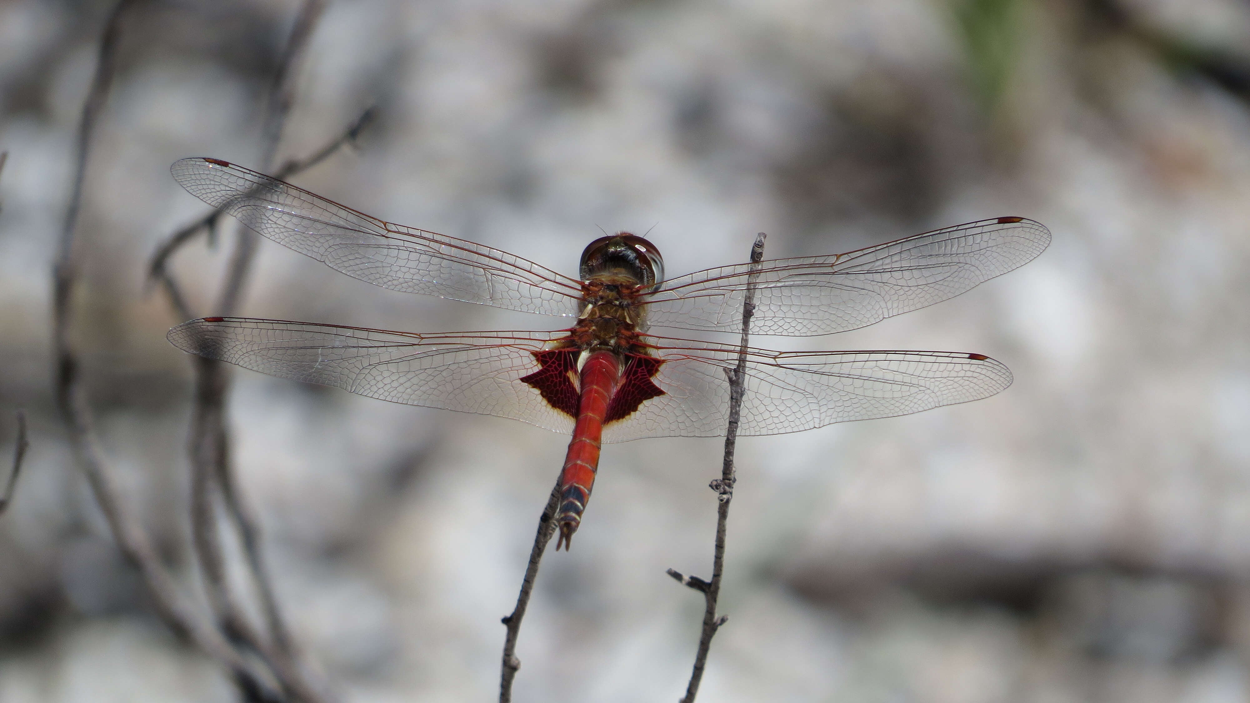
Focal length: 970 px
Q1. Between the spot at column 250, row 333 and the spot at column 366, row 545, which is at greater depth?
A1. spot at column 366, row 545

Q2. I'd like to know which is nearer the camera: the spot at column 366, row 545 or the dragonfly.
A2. dragonfly

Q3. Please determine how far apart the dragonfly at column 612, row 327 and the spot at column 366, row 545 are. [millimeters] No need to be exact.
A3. 63

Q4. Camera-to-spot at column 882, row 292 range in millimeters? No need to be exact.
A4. 98

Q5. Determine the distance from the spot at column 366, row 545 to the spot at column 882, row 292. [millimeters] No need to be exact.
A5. 82

